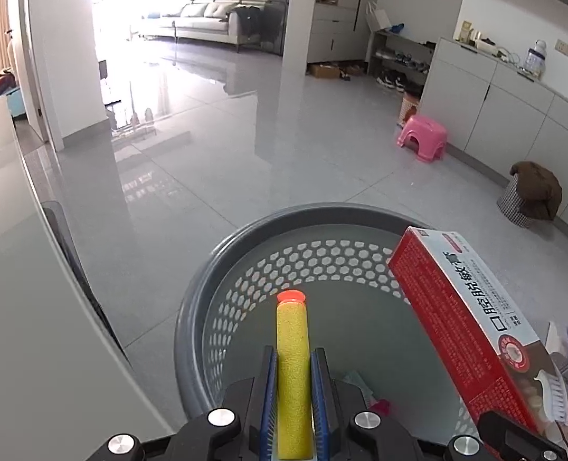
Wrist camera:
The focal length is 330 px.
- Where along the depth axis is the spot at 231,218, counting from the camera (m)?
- About 1.39 m.
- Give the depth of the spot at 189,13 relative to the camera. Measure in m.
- 4.68 m from the camera.
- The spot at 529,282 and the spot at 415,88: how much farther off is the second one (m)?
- About 1.88 m.
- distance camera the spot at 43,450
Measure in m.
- Maybe 0.10 m.
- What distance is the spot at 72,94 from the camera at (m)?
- Somewhere near 1.72 m.
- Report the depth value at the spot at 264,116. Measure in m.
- 2.25 m.
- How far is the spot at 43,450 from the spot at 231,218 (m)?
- About 1.31 m apart.
